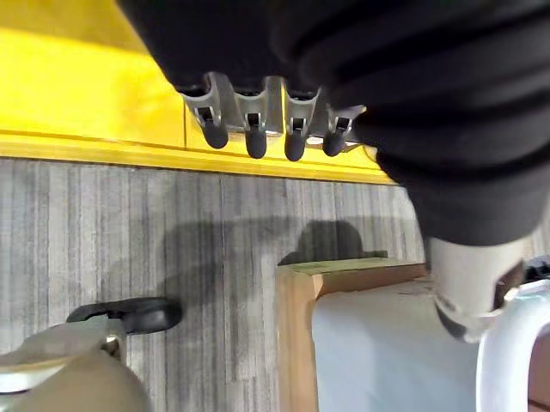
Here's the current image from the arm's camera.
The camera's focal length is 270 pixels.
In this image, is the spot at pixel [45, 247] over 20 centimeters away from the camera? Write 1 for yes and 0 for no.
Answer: 1
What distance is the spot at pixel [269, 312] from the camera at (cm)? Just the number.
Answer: 60
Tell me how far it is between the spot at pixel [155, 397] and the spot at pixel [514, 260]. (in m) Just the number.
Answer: 0.63
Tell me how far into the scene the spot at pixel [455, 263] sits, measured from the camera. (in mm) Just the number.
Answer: 70
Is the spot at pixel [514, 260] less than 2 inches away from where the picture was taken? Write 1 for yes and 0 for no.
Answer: 0
